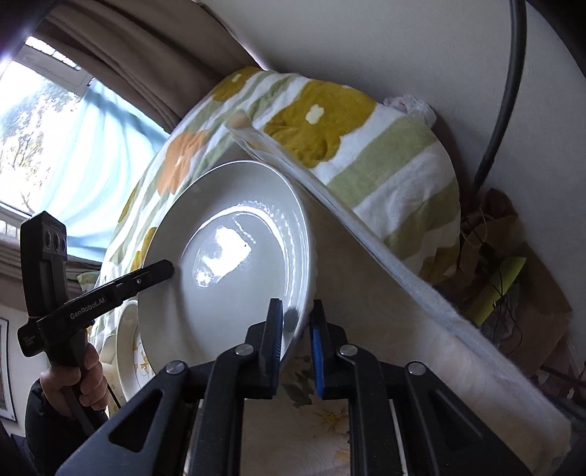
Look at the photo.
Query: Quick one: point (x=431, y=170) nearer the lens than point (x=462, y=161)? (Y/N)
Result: Y
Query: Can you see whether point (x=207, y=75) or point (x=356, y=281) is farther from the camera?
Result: point (x=207, y=75)
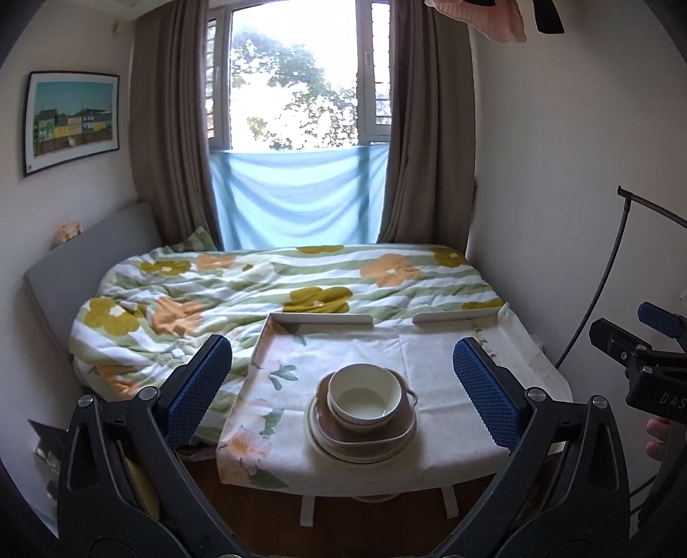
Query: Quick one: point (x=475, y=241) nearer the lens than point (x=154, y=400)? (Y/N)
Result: N
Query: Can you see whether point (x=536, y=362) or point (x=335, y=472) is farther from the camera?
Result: point (x=536, y=362)
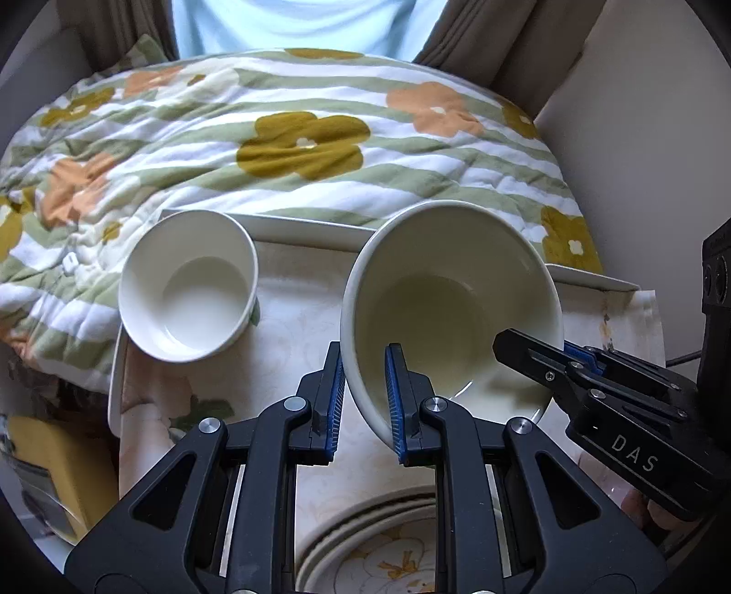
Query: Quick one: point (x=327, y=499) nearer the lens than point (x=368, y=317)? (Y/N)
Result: N
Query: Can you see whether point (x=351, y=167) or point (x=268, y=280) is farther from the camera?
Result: point (x=351, y=167)
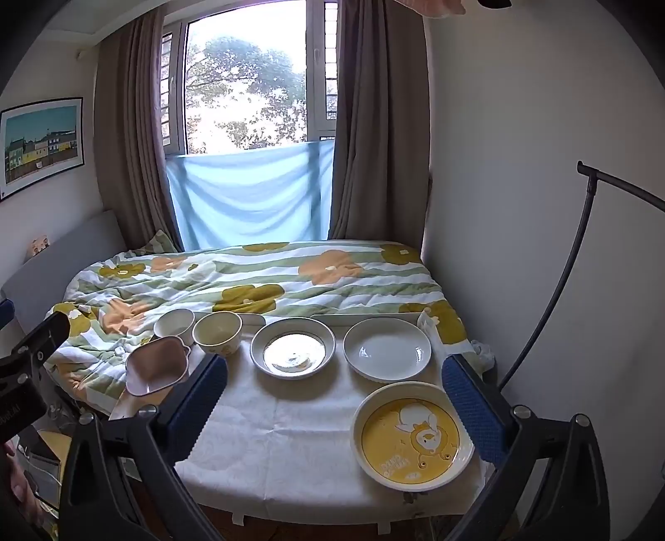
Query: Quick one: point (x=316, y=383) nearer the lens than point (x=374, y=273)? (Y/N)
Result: Y
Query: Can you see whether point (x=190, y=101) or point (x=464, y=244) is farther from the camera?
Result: point (x=190, y=101)
